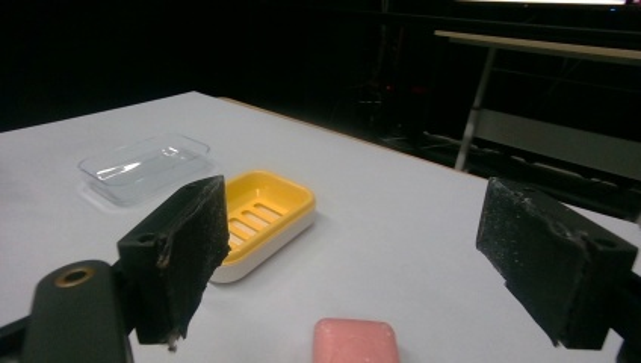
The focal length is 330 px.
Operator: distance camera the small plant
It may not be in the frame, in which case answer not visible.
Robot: not visible
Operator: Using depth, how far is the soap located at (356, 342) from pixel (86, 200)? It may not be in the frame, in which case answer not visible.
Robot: 335 mm
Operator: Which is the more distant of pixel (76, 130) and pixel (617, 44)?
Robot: pixel (617, 44)
